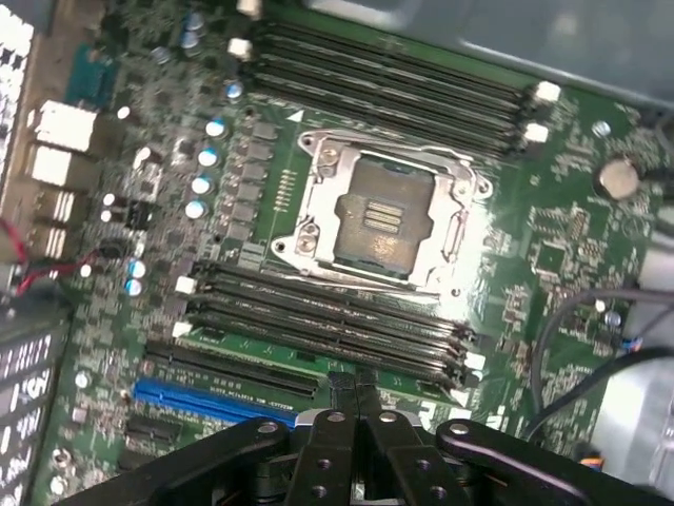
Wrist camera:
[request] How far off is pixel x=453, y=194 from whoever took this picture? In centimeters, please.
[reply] ~21.0 cm
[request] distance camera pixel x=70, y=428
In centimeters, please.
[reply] ~21.6 cm
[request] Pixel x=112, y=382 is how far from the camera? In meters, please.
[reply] ~0.216 m
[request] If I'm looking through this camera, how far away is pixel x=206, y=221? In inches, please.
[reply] ~8.4 in
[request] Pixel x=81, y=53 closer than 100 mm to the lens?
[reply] No
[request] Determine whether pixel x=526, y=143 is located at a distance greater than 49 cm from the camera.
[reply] No
